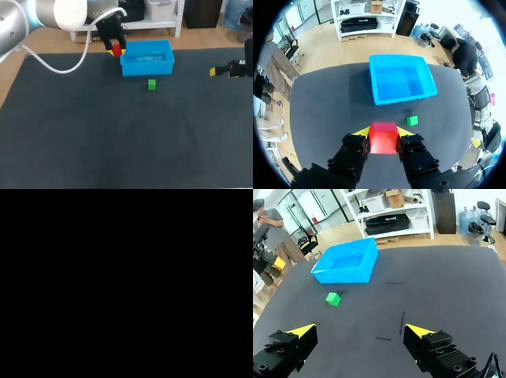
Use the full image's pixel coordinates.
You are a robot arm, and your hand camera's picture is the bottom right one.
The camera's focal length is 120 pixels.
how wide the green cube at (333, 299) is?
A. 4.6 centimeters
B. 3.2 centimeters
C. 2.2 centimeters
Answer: A. 4.6 centimeters
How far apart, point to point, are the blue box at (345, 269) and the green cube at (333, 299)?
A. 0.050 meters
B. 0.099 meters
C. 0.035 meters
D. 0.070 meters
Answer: B. 0.099 meters
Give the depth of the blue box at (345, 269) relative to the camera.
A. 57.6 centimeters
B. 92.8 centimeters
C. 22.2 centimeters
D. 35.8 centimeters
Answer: D. 35.8 centimeters
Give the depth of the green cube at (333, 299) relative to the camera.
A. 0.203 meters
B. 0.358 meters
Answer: B. 0.358 meters
